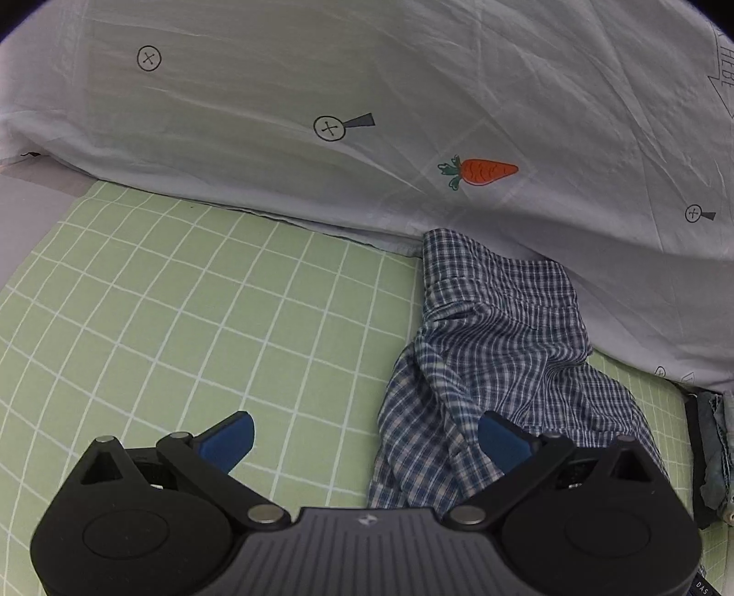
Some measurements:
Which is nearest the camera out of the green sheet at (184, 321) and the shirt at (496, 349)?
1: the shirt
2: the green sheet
2: the green sheet
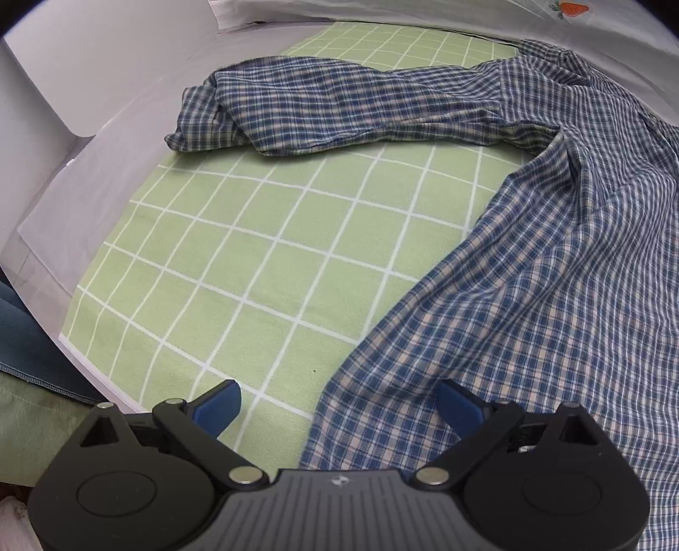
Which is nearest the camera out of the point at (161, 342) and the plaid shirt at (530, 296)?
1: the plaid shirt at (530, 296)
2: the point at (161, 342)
1: the plaid shirt at (530, 296)
